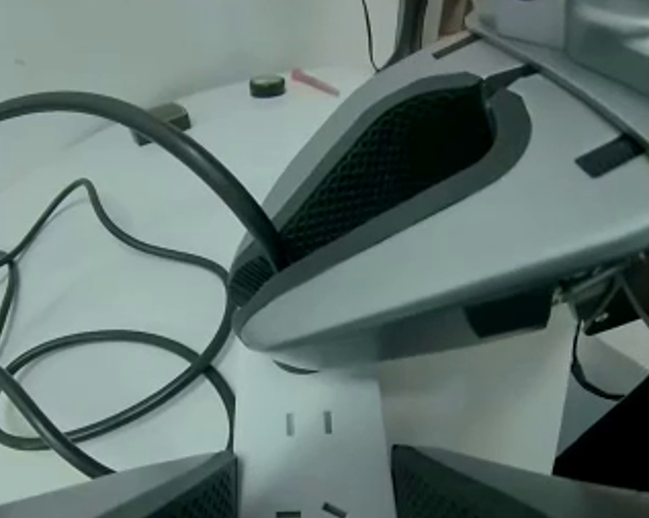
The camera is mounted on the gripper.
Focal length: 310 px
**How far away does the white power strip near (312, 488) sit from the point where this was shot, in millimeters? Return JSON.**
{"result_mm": 64}

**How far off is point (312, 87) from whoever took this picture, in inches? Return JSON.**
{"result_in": 15.9}

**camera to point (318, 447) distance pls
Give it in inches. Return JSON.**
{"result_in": 2.8}

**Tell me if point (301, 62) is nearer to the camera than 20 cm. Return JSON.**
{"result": false}

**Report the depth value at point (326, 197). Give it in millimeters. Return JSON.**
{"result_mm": 107}

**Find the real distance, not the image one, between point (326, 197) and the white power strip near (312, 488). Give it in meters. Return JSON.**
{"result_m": 0.090}

